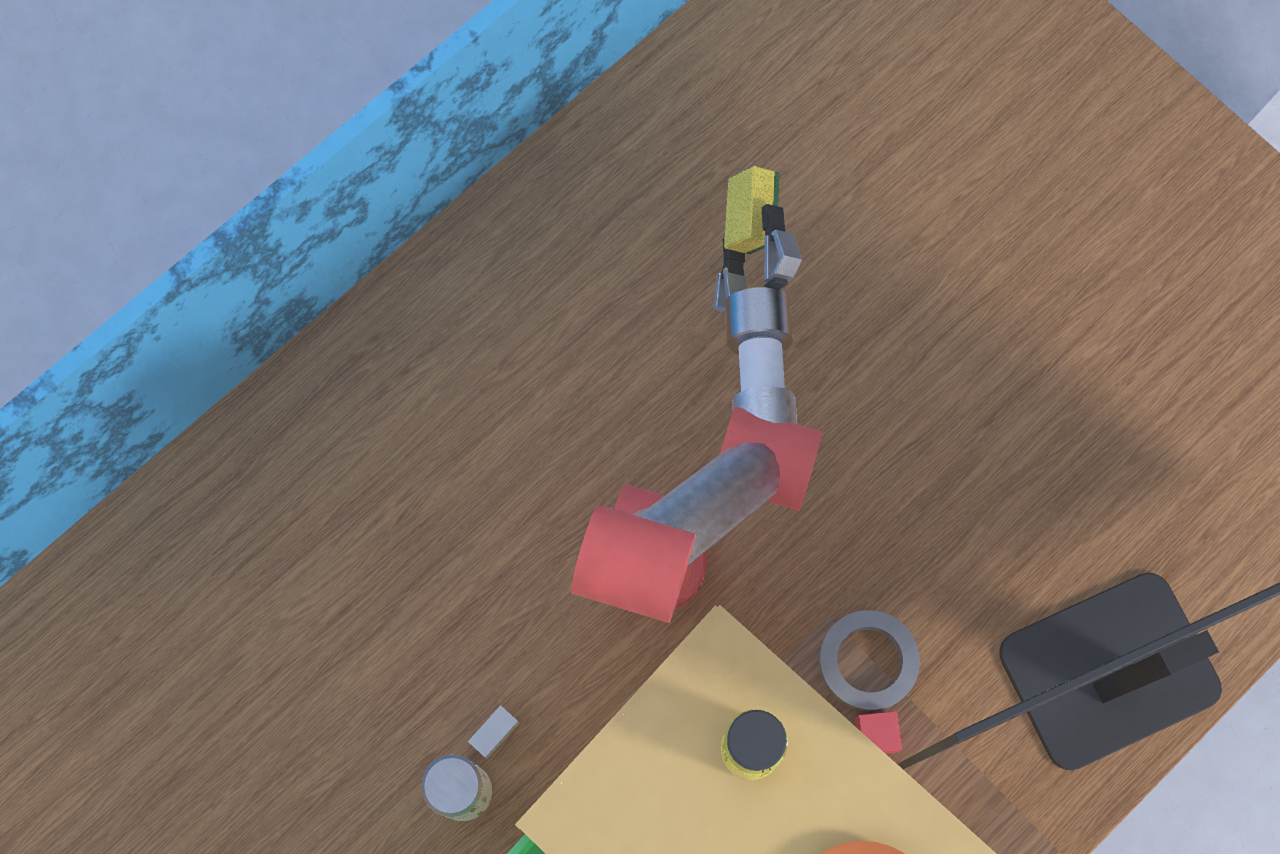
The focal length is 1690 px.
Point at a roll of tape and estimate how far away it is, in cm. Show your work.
Location: (898, 640)
Edges: (833, 625), (904, 696)
Apparent size = sqrt((904 - 833)**2 + (696 - 625)**2) = 100 px
Actual size ~ 11.4 cm
Distance = focal length * actual size / apparent size = 1690 * 11.4 / 100 = 192.7 cm
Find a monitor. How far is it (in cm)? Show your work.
Location: (1103, 702)
Edges: (1060, 611), (1122, 747)
Apparent size = sqrt((1122 - 1060)**2 + (747 - 611)**2) = 149 px
Actual size ~ 16.8 cm
Distance = focal length * actual size / apparent size = 1690 * 16.8 / 149 = 190.6 cm
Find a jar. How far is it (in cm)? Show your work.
Location: (754, 744)
Edges: (728, 768), (778, 719)
Apparent size = sqrt((778 - 728)**2 + (768 - 719)**2) = 70 px
Actual size ~ 6.8 cm
Distance = focal length * actual size / apparent size = 1690 * 6.8 / 70 = 164.2 cm
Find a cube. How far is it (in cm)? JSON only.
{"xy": [881, 730], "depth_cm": 191.3}
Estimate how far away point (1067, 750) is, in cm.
194.0
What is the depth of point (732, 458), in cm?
175.4
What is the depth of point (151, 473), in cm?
204.8
